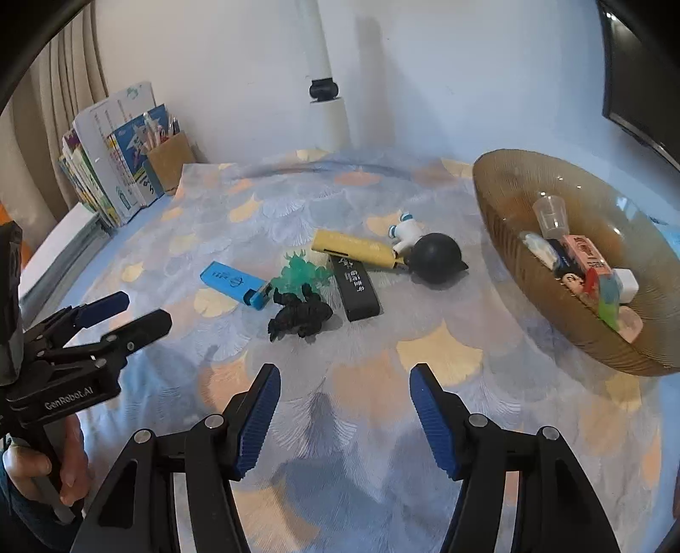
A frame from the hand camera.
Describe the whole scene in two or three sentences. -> A patterned cloth covers a surface where a blue bar, a yellow item, a black box, a dark ball and a few small figures lie close together. A brown bowl holding a clear cup and other small items is on the right, and books and a pen holder stand at the back left. Black gripper jaws are at the bottom, and a hand holds another gripper on the left.
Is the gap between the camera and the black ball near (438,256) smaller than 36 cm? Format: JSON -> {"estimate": true}
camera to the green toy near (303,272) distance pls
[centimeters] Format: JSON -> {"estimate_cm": 20.3}
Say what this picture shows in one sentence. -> Black gripper jaws reach over a cloth-covered surface with a cluster of small objects in the middle and a brown bowl of items on the right.
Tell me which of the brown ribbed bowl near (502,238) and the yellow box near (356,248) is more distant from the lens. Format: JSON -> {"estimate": "yellow box"}
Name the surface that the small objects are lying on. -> a patterned cloth
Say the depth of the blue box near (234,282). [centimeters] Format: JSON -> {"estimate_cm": 21.3}
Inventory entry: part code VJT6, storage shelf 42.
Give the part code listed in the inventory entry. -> VJT6
